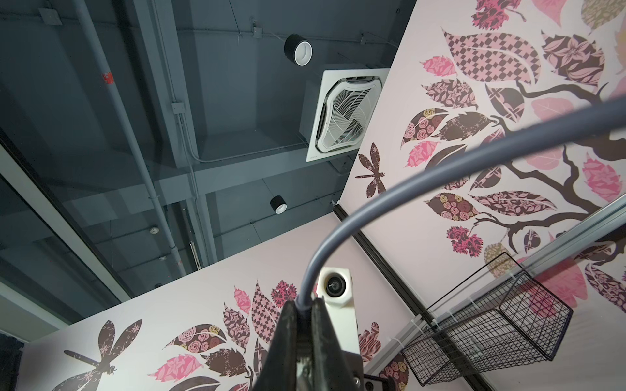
### is the spot at pixel x=211, y=296 closer than 200cm to the camera
Return a boolean.
true

### the depth at the spot at pixel x=339, y=288 (centimetres)?
Estimated at 21.5cm.

### How far back from the lens is the spot at pixel x=409, y=144 (centimetres)?
66.1cm or so.

### From this vantage point, how far off is the spot at pixel x=298, y=55 (centimetres)?
159.0cm or so.

### Tell me the distance from the camera to the spot at pixel x=468, y=344. [centimetres]
Around 61.3cm.

